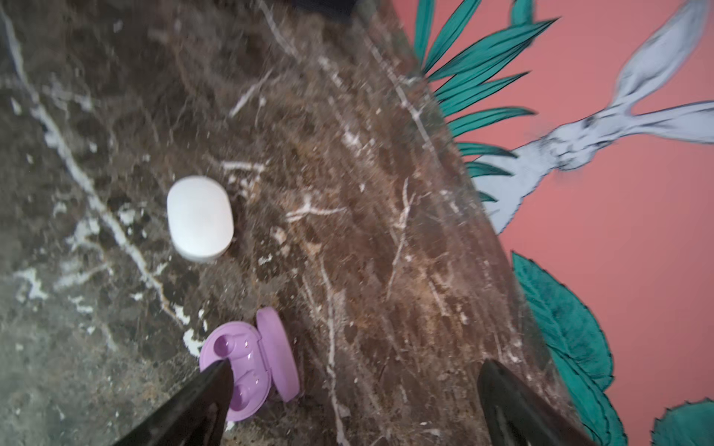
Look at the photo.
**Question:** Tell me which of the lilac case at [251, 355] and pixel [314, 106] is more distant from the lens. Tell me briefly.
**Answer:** Pixel [314, 106], I'd say.

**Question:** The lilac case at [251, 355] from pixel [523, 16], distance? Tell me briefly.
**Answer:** ~55.7 centimetres

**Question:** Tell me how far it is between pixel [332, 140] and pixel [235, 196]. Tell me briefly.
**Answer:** Roughly 13.8 centimetres.

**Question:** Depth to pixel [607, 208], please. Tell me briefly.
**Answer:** Somewhere near 35.8 centimetres.

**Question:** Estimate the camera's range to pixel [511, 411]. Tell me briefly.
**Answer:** Depth: 7.2 centimetres.

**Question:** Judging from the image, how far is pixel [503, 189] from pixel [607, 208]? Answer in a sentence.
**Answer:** That's roughly 14.0 centimetres.

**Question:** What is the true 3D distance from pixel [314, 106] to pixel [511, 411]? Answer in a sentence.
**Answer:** The distance is about 32.4 centimetres.

